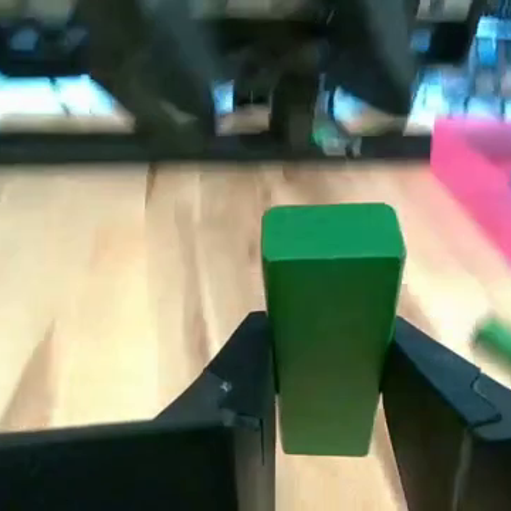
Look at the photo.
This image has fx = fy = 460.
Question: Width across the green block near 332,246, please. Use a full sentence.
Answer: The estimated width of the green block near 332,246 is 0.022 m.

